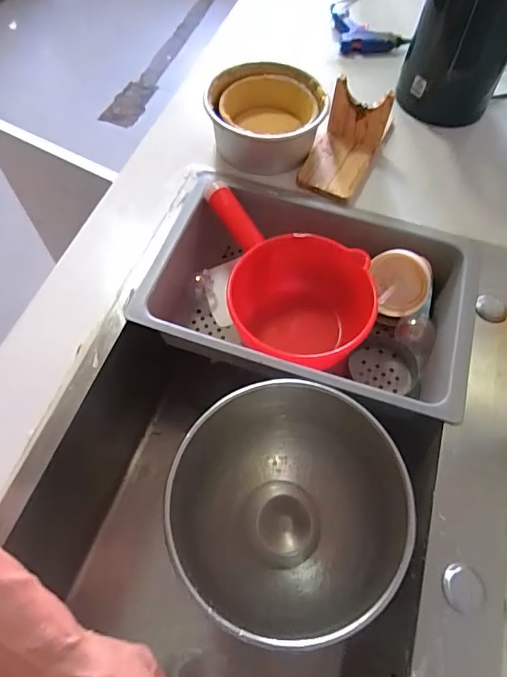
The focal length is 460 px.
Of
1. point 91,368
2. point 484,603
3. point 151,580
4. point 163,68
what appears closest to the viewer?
point 484,603

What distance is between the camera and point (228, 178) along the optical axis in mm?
625

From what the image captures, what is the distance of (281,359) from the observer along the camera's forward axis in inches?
19.65

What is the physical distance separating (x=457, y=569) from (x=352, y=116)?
1.840ft

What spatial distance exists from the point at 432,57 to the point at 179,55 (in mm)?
1767

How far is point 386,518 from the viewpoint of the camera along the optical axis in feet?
1.833

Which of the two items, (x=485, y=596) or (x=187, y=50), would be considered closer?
(x=485, y=596)

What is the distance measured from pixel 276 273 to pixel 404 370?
0.684ft

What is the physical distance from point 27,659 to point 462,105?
2.570 ft

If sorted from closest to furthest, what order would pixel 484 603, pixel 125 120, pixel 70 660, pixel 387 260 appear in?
1. pixel 70 660
2. pixel 484 603
3. pixel 387 260
4. pixel 125 120

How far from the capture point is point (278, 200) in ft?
2.004

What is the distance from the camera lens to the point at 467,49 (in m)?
0.569

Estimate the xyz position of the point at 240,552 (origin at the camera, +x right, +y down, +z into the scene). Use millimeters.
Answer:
(-16, 268, 589)

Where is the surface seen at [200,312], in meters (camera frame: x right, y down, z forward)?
(-0.072, -0.036, 0.624)

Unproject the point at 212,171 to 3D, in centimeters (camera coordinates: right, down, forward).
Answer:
(-5.7, -23.3, 62.9)

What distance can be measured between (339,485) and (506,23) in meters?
0.616

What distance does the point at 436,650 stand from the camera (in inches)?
15.09

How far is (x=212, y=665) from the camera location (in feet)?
1.831

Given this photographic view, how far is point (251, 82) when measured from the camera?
2.112ft

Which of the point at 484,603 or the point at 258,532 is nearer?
the point at 484,603

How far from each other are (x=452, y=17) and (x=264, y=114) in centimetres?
27.5

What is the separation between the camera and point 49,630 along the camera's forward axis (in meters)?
0.324

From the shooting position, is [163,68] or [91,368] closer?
[91,368]
